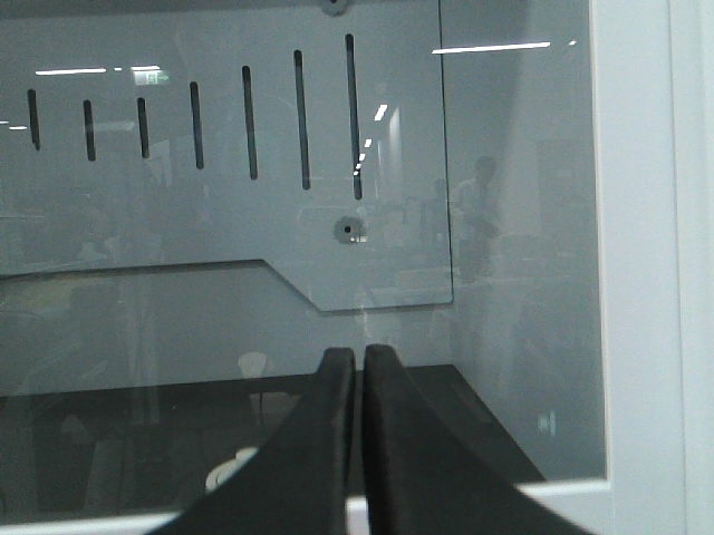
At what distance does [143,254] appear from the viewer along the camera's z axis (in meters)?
0.91

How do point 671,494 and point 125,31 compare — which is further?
point 125,31

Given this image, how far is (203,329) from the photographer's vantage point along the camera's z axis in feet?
3.20

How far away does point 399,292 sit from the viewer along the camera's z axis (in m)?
0.92

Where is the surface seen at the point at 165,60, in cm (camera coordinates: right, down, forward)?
(-36.3, -35.8, 103.0)

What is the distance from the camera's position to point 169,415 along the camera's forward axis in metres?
0.90

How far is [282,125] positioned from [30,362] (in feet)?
2.19

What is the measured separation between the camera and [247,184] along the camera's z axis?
1.06m

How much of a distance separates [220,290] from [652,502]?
2.410 feet

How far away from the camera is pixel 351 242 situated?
908mm

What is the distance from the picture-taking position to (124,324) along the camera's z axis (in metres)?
0.93

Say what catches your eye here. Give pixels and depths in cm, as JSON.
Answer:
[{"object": "slotted panel", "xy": [223, 223], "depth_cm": 91.3}]

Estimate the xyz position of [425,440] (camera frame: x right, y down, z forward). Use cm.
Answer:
(1.0, 2.8, 8.0)

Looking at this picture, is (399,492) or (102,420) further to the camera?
(102,420)

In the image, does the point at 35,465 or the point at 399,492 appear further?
the point at 35,465

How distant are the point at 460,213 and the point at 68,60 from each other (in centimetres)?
76.8

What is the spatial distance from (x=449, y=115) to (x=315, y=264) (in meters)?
0.35

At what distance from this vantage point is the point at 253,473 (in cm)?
7.2
